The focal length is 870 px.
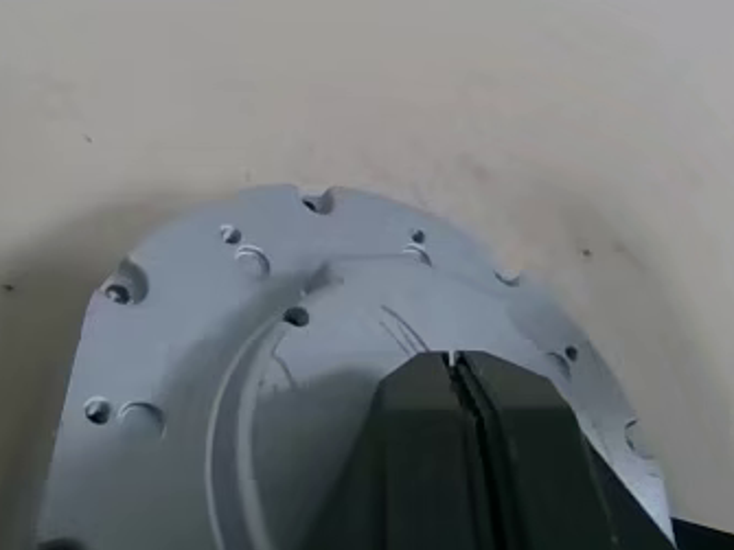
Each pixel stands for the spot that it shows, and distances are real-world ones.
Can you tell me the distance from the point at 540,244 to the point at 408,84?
0.172ft

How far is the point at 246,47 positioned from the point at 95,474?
123mm

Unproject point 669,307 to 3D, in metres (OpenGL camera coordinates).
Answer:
(0.084, -0.009, -0.238)

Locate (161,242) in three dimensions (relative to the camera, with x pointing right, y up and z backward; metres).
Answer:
(-0.027, 0.004, -0.114)

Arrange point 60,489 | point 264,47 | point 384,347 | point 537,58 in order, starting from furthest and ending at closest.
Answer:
point 537,58, point 264,47, point 384,347, point 60,489

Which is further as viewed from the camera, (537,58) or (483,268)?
(537,58)

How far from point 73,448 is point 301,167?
0.101 m

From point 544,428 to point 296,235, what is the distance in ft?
0.200

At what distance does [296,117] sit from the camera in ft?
0.618

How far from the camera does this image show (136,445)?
0.093 m

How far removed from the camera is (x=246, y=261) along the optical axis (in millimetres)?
118

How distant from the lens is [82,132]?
0.153m

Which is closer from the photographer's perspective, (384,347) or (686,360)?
(384,347)

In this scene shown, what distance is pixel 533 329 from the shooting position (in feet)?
0.443

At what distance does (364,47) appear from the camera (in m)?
0.216

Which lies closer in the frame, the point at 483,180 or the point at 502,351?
the point at 502,351

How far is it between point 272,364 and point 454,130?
132 mm

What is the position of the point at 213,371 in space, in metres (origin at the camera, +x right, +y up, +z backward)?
(-0.018, -0.012, -0.103)

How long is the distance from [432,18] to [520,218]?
0.065 metres

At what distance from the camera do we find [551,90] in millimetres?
260

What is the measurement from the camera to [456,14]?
25.1cm

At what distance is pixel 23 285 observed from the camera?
0.428 ft

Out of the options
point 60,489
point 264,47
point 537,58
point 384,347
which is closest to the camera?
point 60,489
